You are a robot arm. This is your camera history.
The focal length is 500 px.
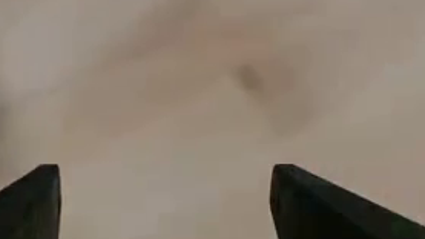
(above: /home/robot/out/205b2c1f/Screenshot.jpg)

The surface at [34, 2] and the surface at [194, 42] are 7.4 cm apart.
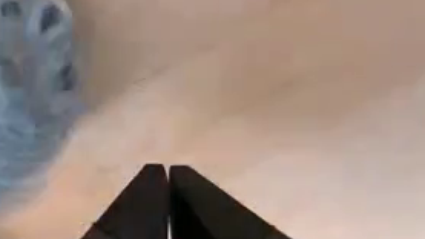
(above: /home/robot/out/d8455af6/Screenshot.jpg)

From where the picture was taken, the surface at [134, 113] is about 13.4 cm away.
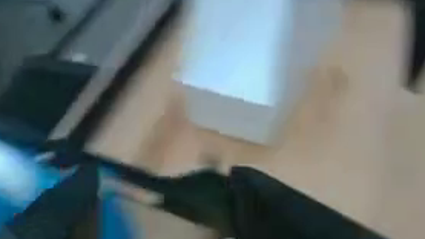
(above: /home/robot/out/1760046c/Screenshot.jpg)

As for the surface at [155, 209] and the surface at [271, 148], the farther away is the surface at [271, 148].
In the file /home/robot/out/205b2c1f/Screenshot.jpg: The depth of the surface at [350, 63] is 22.8 cm.
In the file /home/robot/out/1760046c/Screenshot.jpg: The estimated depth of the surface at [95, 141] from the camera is 51.6 cm.
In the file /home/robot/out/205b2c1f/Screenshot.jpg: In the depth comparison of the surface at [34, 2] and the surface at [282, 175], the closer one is the surface at [282, 175].
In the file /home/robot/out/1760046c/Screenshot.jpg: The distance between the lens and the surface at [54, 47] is 192.1 cm.
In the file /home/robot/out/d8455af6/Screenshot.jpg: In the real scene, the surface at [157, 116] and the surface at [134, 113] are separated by 0.7 cm, point to point.
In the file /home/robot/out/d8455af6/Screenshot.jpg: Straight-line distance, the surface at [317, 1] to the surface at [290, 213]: 5.6 cm.
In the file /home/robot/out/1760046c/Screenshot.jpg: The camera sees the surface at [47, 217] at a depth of 7.5 cm.
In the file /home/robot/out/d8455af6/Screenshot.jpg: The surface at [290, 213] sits 13.8 cm from the camera.
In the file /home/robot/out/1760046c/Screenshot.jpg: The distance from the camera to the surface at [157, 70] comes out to 58.1 cm.
